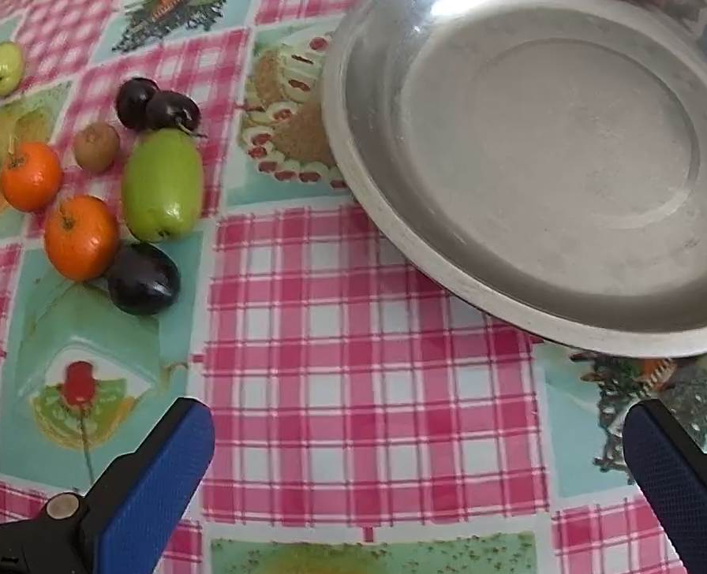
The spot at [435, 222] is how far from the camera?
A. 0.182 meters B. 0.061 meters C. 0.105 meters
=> A
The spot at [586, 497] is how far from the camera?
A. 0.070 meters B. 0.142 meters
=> B
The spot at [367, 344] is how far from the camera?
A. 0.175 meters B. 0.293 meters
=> A
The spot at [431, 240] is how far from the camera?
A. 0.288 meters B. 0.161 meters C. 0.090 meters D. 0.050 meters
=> B
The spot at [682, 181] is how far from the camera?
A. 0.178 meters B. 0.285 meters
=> A
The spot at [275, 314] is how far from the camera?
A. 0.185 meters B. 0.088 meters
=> A
